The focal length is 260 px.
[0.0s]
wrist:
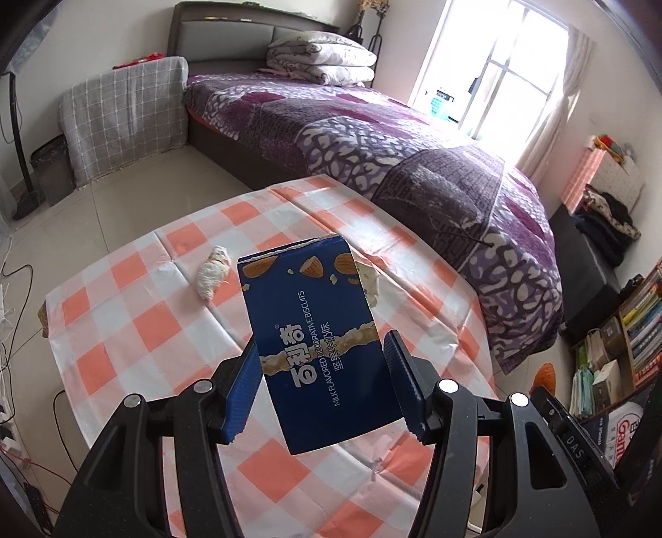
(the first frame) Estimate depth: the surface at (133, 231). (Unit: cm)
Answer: approx. 67.6 centimetres
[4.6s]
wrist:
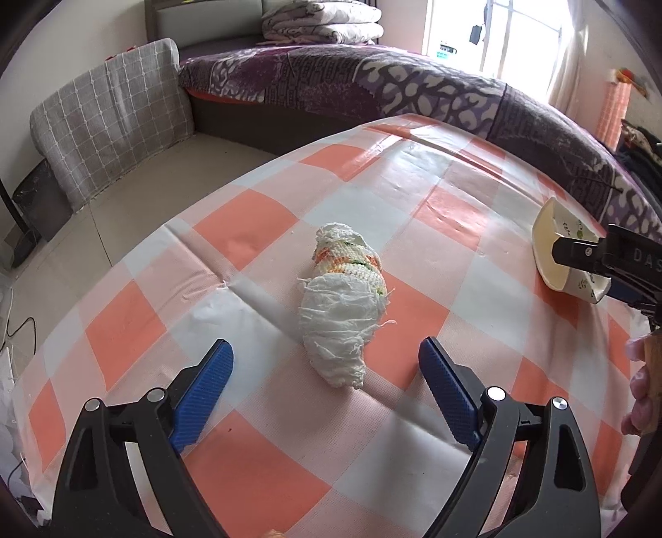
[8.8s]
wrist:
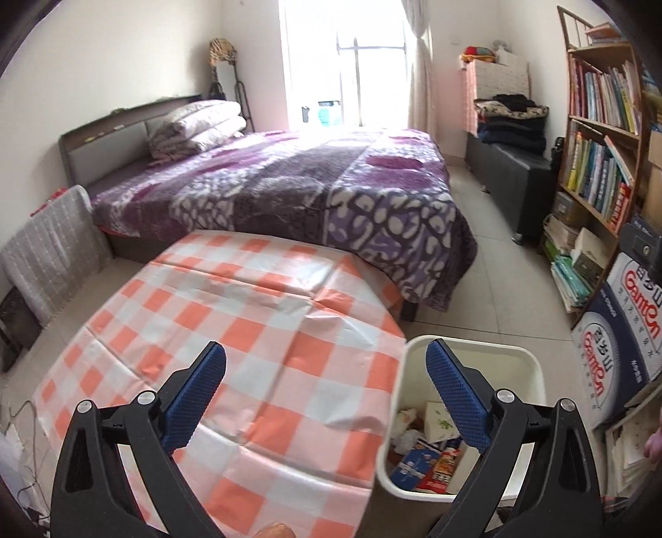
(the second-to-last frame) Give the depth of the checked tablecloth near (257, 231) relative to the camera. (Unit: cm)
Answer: approx. 16.1 centimetres
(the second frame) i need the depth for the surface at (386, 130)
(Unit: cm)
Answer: approx. 26.6 centimetres
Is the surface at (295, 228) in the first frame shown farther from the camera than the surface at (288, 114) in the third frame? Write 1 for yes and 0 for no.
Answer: 0
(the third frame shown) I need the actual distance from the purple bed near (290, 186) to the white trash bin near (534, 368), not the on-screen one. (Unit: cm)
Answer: approx. 62.6 centimetres
